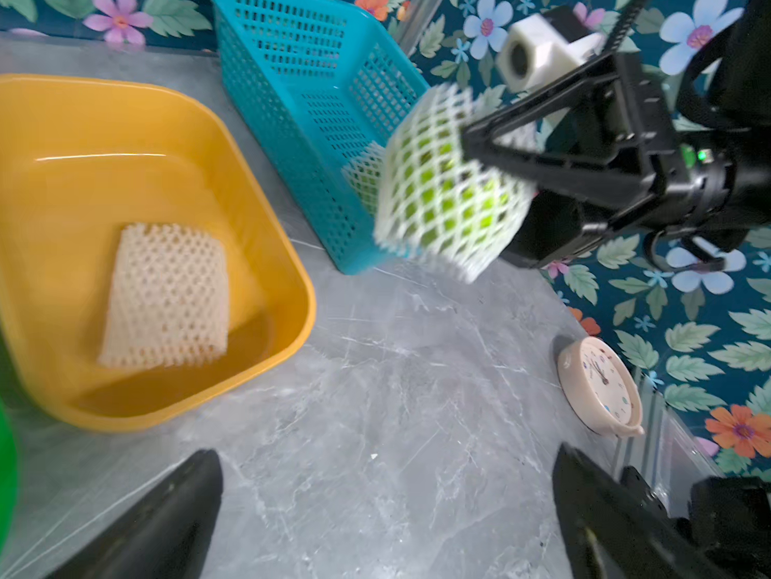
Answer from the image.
Input: In this picture, how far from the camera is the yellow tray at pixel (x=73, y=158) in mm? Reply in plain English.
Output: That's 288 millimeters.
Input: Does aligning the hand with the yellow tray at pixel (x=73, y=158) involve moving right? Write 1 for yes and 0 for no.
Output: 0
